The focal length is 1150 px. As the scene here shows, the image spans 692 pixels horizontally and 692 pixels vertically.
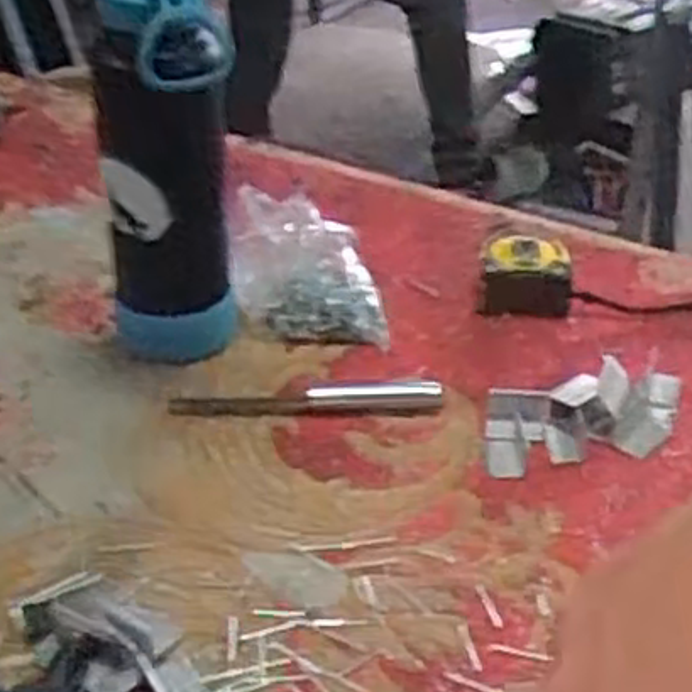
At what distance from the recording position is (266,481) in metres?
0.77

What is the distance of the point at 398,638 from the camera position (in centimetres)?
65.8

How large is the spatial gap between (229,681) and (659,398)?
40.6 centimetres

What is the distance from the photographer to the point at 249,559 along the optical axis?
28.03 inches

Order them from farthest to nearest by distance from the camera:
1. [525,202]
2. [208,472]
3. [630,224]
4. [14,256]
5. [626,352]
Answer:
[630,224] → [525,202] → [14,256] → [626,352] → [208,472]

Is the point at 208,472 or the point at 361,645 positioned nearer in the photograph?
the point at 361,645

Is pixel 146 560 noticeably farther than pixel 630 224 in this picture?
No

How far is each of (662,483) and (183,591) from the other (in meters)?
0.33

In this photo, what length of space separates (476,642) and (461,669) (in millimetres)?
23

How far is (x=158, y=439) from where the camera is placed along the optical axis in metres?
0.80

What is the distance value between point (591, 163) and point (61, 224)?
75.88 inches

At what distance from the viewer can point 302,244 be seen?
0.92 metres

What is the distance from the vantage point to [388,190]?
1117 mm

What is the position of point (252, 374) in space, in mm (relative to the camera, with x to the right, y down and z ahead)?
(-70, 22, 873)

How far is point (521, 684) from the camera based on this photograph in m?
0.63

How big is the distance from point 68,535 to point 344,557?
0.573ft

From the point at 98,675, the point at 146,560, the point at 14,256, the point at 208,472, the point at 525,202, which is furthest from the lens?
the point at 525,202

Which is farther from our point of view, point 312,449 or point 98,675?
point 312,449

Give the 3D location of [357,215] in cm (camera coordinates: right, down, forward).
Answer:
(1.1, -11.8, 104.6)

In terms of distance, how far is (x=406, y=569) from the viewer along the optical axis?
2.313 ft

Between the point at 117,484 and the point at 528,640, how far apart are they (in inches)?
11.36

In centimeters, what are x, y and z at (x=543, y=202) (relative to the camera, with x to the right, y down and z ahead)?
(44.8, -32.5, 260.2)

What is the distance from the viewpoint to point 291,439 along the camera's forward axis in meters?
0.81
